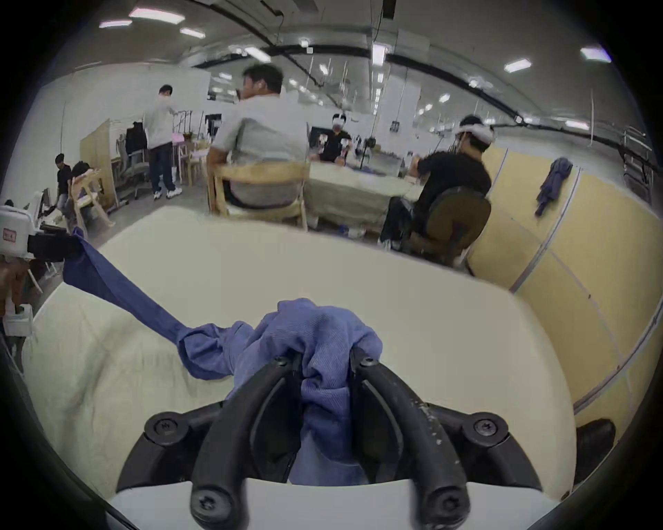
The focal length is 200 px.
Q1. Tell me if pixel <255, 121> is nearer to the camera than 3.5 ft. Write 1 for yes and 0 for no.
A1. 1

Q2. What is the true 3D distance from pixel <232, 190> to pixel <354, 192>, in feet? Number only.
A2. 3.3

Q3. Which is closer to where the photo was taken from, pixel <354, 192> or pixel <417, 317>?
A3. pixel <417, 317>

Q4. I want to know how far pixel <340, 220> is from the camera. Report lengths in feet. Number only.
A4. 5.7

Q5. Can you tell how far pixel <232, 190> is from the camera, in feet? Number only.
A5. 2.7

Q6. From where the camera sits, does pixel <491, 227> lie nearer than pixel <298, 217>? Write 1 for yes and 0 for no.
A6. 0

